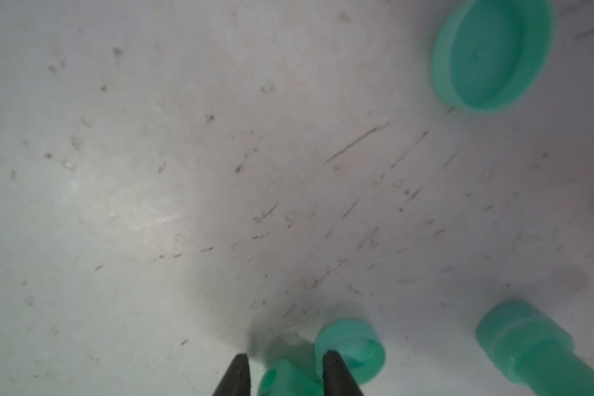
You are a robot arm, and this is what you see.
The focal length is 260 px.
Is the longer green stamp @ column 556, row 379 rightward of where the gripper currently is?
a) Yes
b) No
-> a
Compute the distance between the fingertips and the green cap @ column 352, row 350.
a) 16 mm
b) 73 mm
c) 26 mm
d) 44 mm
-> c
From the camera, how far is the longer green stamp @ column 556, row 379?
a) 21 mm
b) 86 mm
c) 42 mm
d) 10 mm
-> b
